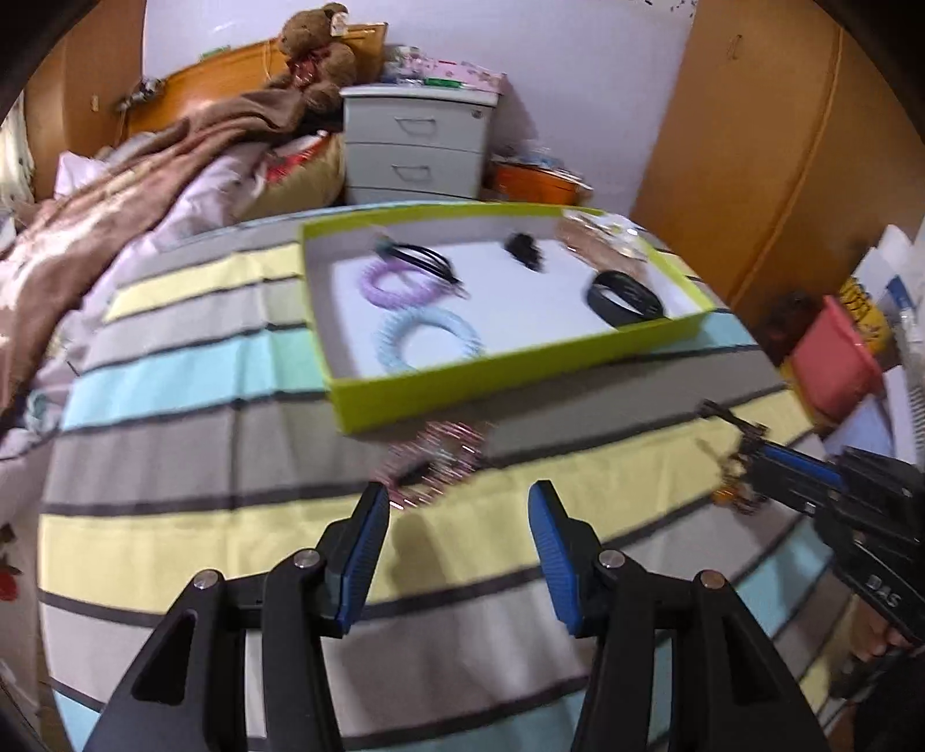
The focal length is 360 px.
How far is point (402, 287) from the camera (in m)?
0.219
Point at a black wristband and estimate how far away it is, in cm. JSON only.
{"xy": [631, 291], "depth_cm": 24.2}
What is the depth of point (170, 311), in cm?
18.7
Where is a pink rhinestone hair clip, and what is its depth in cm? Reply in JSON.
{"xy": [448, 450], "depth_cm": 15.7}
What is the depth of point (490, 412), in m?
0.173
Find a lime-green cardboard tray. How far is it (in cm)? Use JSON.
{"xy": [364, 403], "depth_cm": 14.0}
